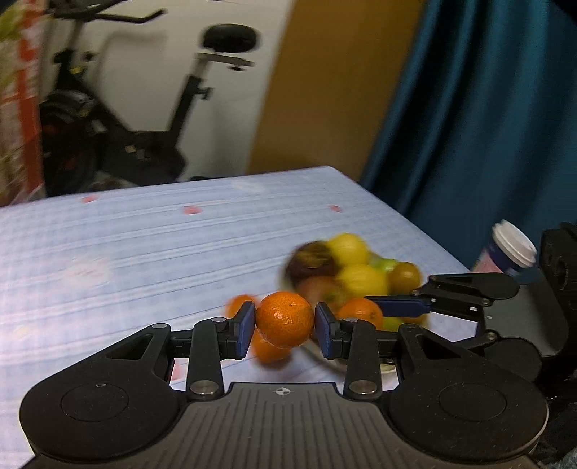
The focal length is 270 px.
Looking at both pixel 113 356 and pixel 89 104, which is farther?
pixel 89 104

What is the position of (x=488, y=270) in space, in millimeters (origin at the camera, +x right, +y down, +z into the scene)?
(323, 47, 335)

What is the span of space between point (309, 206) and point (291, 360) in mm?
307

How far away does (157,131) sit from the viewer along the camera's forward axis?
89.0 cm

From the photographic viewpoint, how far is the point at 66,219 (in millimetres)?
297

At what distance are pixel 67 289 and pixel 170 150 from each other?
0.846m

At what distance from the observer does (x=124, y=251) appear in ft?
0.952

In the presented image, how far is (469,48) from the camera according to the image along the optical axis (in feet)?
1.278

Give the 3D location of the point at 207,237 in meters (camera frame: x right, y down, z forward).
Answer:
(-0.103, -0.004, 0.351)

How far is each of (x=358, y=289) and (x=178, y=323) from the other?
185mm

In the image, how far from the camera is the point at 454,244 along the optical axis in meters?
0.527

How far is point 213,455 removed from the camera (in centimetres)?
3.8

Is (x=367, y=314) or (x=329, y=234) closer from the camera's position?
(x=367, y=314)

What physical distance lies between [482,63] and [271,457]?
26.62 inches

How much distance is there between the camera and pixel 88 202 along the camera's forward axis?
1.117 feet

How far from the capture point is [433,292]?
18.4 cm

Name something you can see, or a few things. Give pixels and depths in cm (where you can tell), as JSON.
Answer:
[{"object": "orange fruit", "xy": [360, 312]}, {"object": "lidded paper cup", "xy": [511, 245], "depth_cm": 29.4}, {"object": "mandarin", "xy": [284, 318], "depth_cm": 13.0}, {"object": "white bowl", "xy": [338, 365]}, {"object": "pale blue checked cloth", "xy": [144, 245], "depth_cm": 30.6}, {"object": "teal curtain", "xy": [468, 126], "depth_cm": 42.9}]

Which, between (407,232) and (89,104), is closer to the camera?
(407,232)
